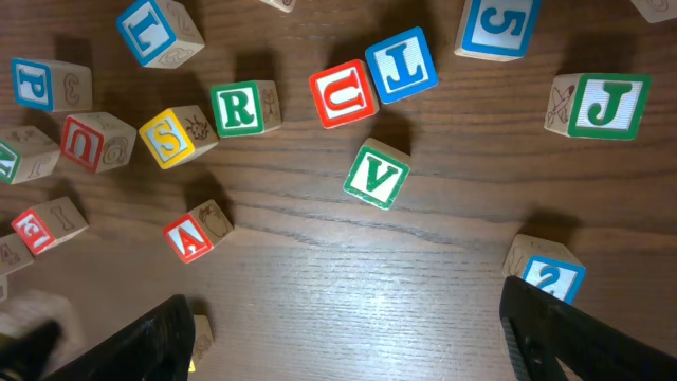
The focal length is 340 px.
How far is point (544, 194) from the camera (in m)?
0.207
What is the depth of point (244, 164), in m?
0.241
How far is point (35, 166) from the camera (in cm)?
25.6
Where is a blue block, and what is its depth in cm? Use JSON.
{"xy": [149, 36], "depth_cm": 19.7}
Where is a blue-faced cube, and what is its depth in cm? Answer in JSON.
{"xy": [497, 25], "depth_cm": 16.0}
